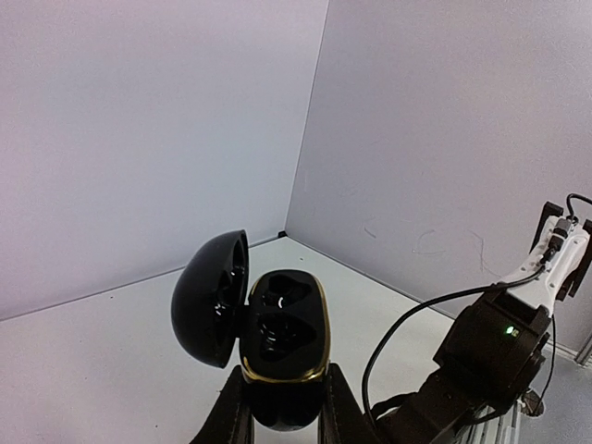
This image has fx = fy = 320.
(1) Can you tell how far the lid at pixel (211, 295) is from the camera? Tell me briefly.
Solution: About 8.1 cm.
(2) For the log: distance between point (255, 129) and point (402, 113)? Tell me briefly.
Solution: That's roughly 40.2 cm.
(3) Which sits closer to the camera, the open black charging case at pixel (281, 324) or point (523, 431), in this frame? Tell me briefly.
Solution: The open black charging case at pixel (281, 324), I think.
(4) What's the camera depth reading for point (255, 129)? Tell me briefly.
Solution: 81.7 cm from the camera.
(5) Tell me the distance from the viewpoint to point (491, 290). Tell me briefly.
Solution: Around 23.5 cm.
(6) What depth does the camera see point (498, 304) at? Tell me briefly.
Solution: Somewhere near 22.1 cm.
